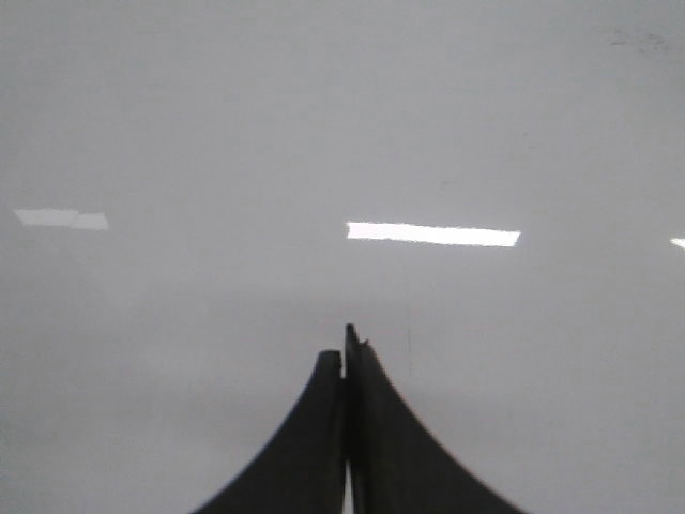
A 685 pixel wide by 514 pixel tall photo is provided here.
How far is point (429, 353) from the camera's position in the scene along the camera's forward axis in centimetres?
30.6

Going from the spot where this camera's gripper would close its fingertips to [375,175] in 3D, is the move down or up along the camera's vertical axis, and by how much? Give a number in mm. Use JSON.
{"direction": "up", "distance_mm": 73}

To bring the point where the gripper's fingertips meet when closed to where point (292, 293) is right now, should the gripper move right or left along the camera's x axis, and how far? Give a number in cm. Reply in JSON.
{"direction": "left", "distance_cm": 3.1}

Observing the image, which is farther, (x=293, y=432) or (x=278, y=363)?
(x=278, y=363)

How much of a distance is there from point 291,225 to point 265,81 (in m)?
0.089

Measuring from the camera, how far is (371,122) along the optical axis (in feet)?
1.037

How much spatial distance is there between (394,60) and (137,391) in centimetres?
25.3

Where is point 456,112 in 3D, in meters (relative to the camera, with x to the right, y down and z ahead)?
(0.070, -0.078, 0.314)

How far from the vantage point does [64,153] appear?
330mm

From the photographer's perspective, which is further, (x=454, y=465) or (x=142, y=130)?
(x=142, y=130)

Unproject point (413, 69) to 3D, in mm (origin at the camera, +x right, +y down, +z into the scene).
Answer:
(45, -105, 317)

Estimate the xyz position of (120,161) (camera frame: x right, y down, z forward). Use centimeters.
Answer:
(-13.4, -5.1, 32.5)

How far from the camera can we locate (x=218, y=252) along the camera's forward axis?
317mm

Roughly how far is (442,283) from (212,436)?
0.538 feet

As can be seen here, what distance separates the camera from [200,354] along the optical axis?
0.316 m

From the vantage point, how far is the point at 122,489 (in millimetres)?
326

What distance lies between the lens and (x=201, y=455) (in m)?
0.317

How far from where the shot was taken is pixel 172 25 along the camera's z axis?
327 mm

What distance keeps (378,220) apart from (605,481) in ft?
0.635

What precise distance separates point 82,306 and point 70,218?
0.055 meters

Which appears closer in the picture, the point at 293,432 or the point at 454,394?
the point at 293,432

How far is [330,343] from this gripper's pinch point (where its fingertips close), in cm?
19.5

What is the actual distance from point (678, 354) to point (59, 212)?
0.374 meters

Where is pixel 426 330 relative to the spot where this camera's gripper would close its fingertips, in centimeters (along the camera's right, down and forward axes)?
(4.8, 1.8, 19.1)

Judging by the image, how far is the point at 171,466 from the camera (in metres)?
0.321
